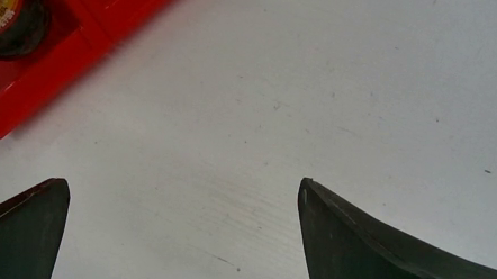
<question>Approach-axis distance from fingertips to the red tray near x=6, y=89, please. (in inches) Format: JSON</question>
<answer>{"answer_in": 6.3}</answer>
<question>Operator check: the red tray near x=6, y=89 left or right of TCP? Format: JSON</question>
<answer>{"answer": "left"}</answer>
